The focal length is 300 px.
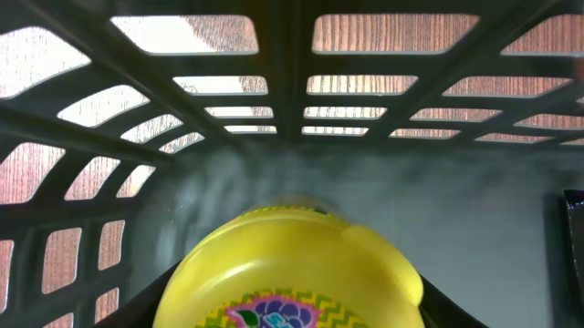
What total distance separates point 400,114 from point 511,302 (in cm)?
11.8

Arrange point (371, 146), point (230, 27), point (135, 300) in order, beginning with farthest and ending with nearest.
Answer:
point (230, 27) > point (371, 146) > point (135, 300)

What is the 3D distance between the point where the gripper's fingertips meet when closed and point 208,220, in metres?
0.064

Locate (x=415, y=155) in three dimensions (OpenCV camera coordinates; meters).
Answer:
(0.059, -0.005, 0.141)

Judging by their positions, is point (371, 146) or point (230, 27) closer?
point (371, 146)

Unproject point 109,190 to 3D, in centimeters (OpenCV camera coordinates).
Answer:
(-6.8, 1.0, 10.9)

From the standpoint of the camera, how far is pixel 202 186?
14.3 centimetres

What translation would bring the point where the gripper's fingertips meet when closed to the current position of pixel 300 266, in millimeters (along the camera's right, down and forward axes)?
(3, -13, -35)

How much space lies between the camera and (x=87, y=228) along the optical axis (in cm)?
10.4

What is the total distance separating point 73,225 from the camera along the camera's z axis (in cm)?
9.8

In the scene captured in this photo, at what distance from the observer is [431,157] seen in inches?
5.56

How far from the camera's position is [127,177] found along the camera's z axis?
113 mm

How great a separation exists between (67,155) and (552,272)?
0.666ft

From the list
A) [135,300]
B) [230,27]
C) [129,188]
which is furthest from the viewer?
[230,27]

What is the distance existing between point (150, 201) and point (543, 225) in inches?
7.34

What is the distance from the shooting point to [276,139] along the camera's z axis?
13.4cm

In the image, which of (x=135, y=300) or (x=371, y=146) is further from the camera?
(x=371, y=146)

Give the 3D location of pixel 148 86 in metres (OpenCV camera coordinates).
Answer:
(-0.035, -0.019, 0.071)

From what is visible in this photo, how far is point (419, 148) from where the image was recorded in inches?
5.51

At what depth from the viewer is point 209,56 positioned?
0.060 metres

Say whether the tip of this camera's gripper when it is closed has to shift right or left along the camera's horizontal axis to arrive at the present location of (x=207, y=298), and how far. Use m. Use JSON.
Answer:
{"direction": "left", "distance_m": 0.017}

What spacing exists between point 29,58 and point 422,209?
22.8 cm

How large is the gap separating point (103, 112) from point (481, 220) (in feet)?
0.665

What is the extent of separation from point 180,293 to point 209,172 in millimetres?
83

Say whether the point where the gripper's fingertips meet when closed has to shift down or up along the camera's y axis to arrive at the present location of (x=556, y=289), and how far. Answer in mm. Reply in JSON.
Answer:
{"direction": "down", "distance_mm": 26}

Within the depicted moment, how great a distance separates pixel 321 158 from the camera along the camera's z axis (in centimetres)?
14.3

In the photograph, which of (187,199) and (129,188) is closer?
(129,188)
